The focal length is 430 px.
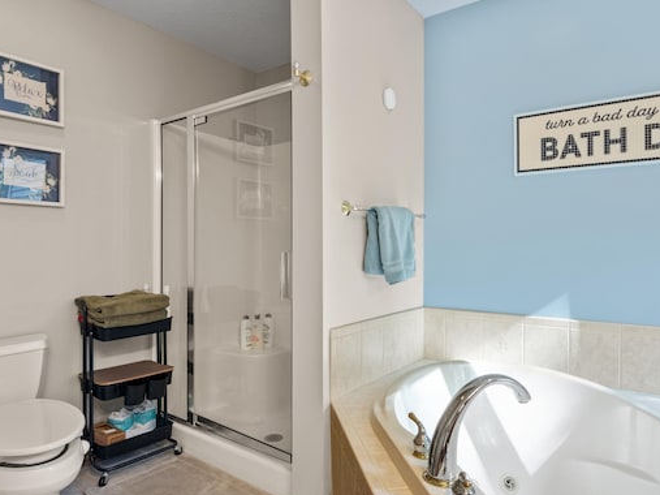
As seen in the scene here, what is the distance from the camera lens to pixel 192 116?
8.25 feet

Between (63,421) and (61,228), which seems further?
(61,228)

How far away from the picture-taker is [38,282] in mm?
2166

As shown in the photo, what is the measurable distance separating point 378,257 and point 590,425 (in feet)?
3.62

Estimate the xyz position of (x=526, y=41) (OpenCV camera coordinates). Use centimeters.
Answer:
(98, -103, 222)

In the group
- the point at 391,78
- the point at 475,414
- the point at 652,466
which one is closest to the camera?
the point at 652,466

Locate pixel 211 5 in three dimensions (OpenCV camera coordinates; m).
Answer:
(-0.67, -1.35, 2.45)

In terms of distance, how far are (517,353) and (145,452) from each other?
203cm

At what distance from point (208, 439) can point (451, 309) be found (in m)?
1.49

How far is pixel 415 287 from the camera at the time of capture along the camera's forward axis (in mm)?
2455

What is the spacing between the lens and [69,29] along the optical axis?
2.32 meters

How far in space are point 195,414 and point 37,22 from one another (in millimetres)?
2235

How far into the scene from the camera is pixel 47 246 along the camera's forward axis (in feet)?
7.24

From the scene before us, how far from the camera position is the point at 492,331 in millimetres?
2280

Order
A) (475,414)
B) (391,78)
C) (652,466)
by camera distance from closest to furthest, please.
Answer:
(652,466)
(475,414)
(391,78)

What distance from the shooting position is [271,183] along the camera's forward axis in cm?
221

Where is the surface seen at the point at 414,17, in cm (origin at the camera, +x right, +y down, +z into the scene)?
(47, -128, 246)

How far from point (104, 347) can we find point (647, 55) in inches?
120

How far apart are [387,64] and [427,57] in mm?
451

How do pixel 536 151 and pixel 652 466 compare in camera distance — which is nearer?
pixel 652 466

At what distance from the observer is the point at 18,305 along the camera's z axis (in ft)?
6.86

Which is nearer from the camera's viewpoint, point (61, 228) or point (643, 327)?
point (643, 327)

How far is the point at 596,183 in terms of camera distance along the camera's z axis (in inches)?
80.2
